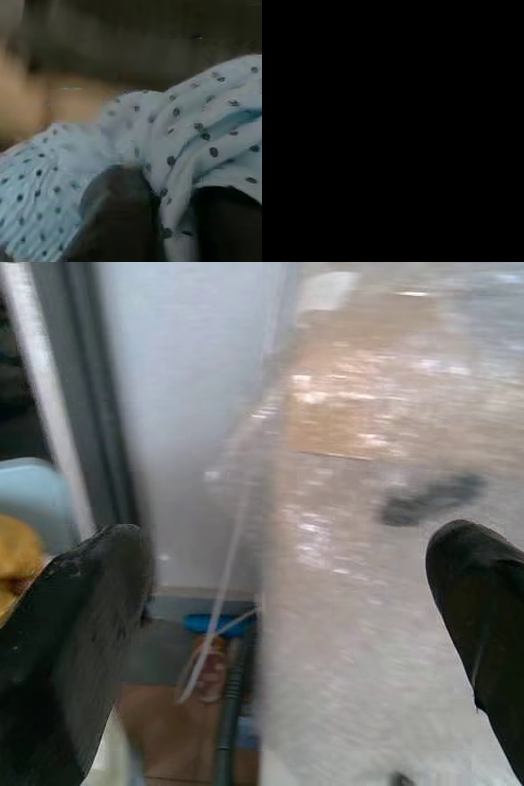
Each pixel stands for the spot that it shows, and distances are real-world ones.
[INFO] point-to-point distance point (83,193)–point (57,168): 0.018 m
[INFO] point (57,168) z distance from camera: 0.109 m
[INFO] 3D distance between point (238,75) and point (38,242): 0.065 m
